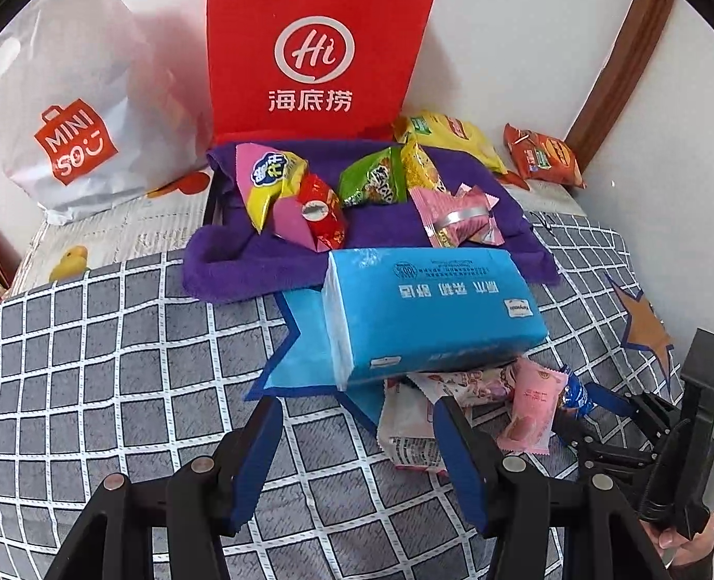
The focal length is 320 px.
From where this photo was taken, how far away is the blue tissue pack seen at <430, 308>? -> 19.8 cm.
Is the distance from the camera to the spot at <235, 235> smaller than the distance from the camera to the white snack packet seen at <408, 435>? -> No.
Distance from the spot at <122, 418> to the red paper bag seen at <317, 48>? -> 38.1 cm.
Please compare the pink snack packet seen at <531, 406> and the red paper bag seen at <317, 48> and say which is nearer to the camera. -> The pink snack packet.
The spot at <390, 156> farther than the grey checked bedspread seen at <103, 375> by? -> 11.7 cm.
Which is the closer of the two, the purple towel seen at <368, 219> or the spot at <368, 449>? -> The spot at <368, 449>.
